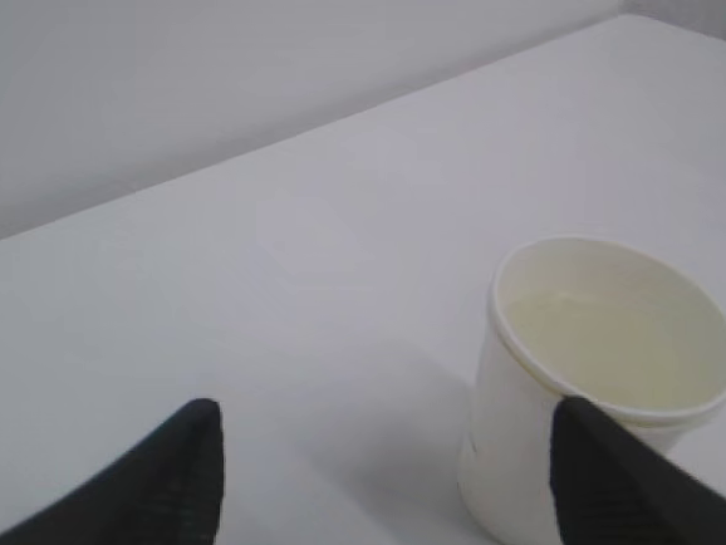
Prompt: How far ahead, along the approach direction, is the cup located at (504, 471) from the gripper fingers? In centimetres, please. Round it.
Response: Looking down the gripper's axis, the fingertips are behind the cup located at (504, 471) by 6 cm.

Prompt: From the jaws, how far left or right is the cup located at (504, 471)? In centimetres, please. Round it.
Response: Measured sideways from the fingers, the position of the cup located at (504, 471) is 4 cm right.

